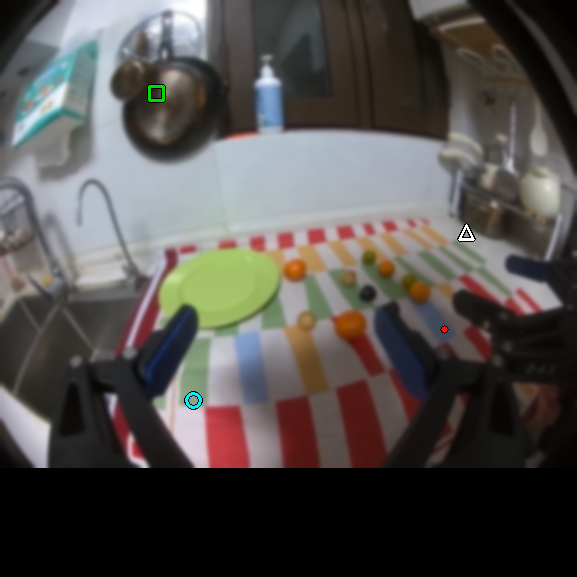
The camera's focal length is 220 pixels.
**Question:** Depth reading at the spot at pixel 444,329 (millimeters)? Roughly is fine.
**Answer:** around 245 mm

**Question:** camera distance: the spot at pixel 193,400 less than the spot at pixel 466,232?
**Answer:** yes

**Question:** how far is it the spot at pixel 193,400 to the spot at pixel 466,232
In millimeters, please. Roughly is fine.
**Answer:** around 748 mm

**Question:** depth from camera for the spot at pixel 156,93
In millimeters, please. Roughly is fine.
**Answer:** around 291 mm

